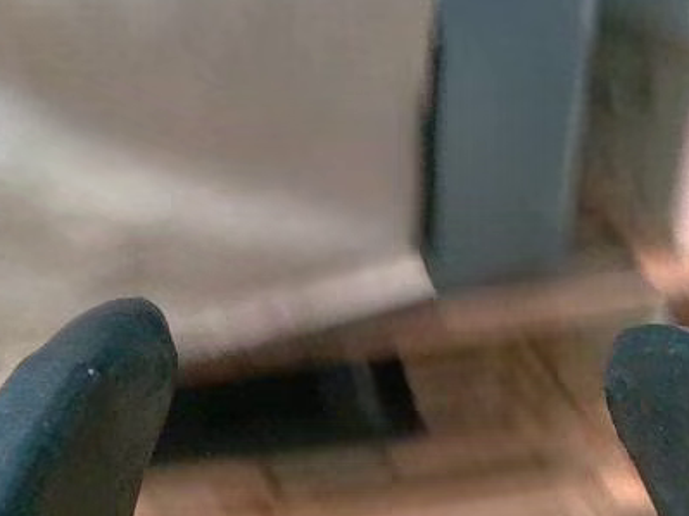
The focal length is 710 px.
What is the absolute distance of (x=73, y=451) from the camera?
6.5cm

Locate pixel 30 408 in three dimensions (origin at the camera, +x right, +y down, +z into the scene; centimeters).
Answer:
(-3.0, 1.4, 6.6)

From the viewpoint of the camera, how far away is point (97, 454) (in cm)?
7.2

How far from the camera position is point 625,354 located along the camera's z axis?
0.317ft

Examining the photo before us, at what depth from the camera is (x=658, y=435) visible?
8.8 cm

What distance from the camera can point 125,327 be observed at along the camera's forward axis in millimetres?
85

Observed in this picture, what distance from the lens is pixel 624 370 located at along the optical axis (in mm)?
97

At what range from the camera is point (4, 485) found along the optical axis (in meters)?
0.06

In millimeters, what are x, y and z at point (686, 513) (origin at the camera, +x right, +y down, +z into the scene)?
(41, 30, 81)

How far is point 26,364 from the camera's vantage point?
0.244ft

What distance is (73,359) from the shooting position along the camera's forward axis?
7.4 centimetres
